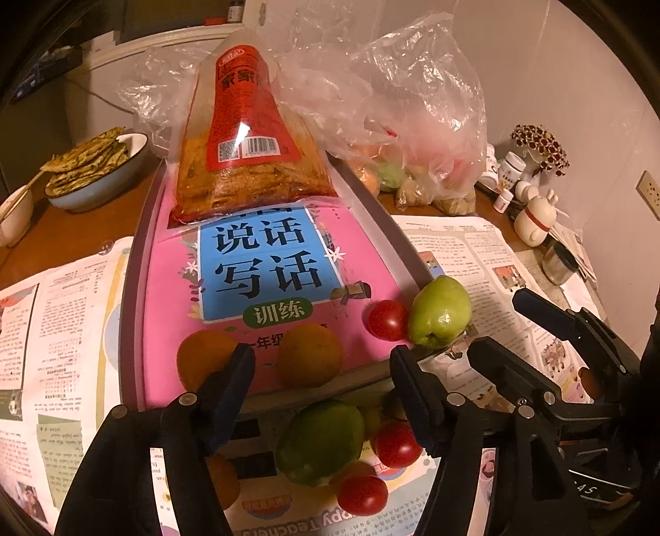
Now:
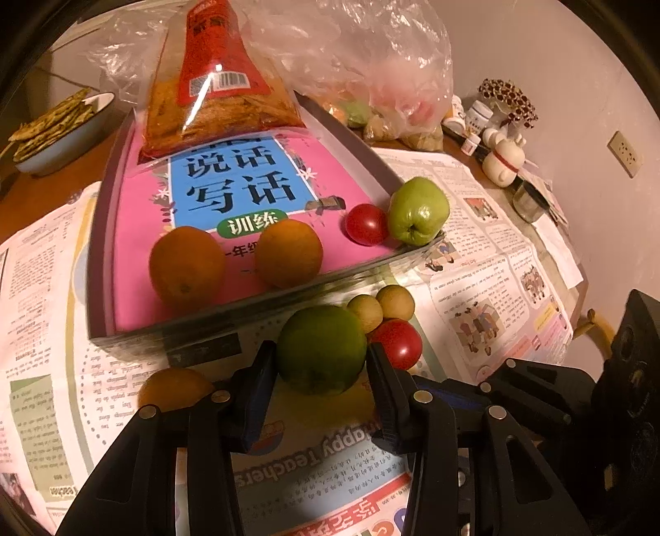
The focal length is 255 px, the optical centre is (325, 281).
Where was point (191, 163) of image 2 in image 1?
[220, 234]
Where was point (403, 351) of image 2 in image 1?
[406, 448]
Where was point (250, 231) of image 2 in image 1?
[274, 321]
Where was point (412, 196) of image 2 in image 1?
[434, 303]
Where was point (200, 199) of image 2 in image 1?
[228, 279]
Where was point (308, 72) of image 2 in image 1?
[340, 133]
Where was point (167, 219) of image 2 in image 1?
[195, 298]
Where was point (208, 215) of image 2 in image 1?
[235, 299]
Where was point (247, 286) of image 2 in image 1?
[269, 380]
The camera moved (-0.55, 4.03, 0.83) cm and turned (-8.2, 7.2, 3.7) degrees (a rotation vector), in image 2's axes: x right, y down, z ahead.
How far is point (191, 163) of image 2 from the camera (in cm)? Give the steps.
In image 1: (220, 234)
Lens distortion: too large to triangulate
Depth by eye ≈ 18.9 cm
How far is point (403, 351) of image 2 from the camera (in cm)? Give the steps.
In image 1: (406, 448)
Lens distortion: too large to triangulate
Depth by eye ≈ 13.1 cm
